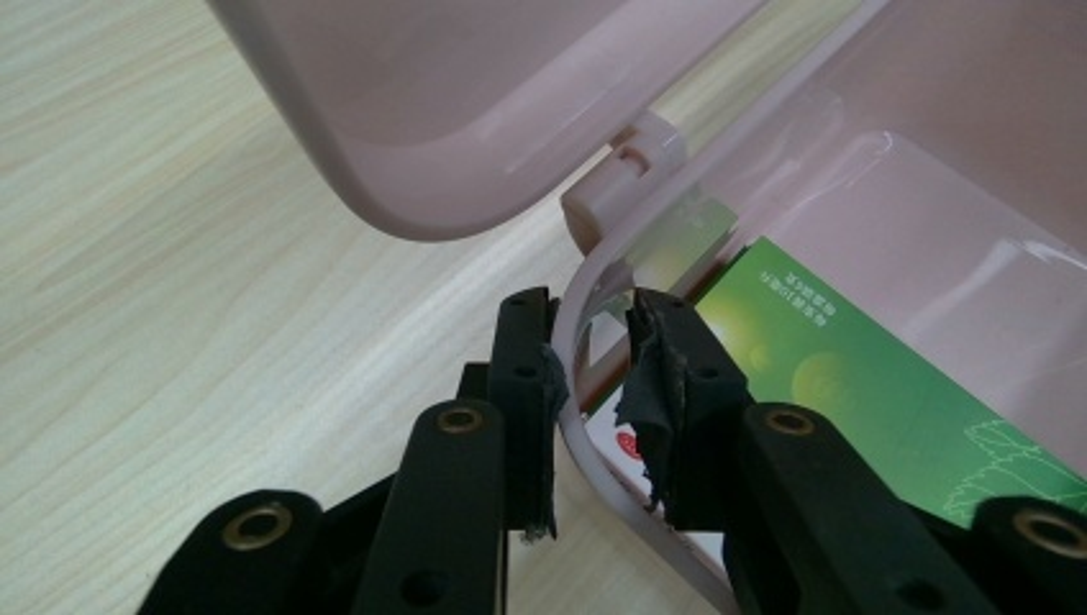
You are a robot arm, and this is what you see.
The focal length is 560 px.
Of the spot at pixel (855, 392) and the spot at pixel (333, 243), the spot at pixel (333, 243) is lower.
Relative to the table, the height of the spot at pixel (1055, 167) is 19 millimeters.
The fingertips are 89 millimeters off the table.
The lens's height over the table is 197 millimeters.
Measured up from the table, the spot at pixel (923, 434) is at 33 millimeters.
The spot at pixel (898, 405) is 33 millimeters above the table.
